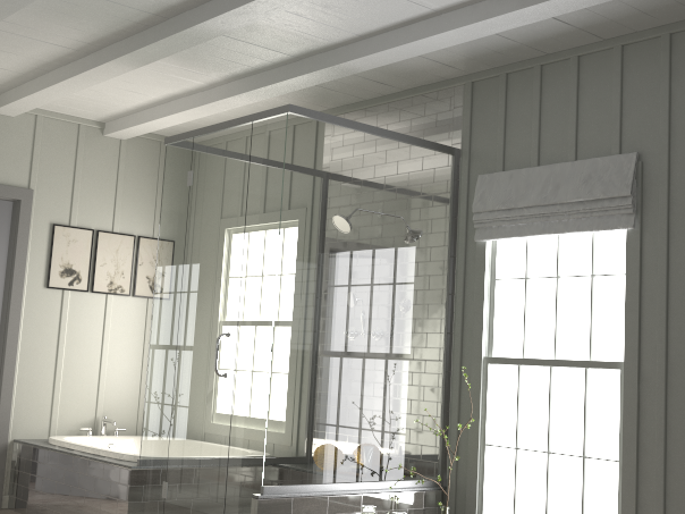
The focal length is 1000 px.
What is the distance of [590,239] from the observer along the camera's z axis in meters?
5.00

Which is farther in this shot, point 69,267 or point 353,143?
point 69,267

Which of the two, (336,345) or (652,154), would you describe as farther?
(336,345)

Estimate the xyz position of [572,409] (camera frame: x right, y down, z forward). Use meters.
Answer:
(1.13, 0.75, 4.94)

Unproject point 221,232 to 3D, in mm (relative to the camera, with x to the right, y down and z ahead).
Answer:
(-640, -133, 5335)

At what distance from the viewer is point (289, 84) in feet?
19.1

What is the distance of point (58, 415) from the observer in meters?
7.18

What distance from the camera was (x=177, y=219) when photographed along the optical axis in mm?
5713

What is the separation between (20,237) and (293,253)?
2.88 meters

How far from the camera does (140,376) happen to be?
24.9ft

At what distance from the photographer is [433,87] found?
19.5 ft

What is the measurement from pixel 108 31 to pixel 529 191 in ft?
7.85

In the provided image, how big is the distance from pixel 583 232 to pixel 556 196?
9.9 inches

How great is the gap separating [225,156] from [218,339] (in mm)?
1003

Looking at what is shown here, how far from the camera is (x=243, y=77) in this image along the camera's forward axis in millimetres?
6081

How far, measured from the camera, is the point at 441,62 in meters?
5.55

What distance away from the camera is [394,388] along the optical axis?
536cm

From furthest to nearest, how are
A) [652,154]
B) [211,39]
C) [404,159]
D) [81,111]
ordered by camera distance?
[81,111]
[404,159]
[211,39]
[652,154]

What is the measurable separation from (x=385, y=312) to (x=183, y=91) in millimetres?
2176

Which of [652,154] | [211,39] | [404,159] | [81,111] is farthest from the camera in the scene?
[81,111]

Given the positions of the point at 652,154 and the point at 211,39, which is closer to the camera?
the point at 652,154

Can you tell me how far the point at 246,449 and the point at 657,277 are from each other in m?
2.13

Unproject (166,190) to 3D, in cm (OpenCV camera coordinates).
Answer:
(-103, -39, 586)
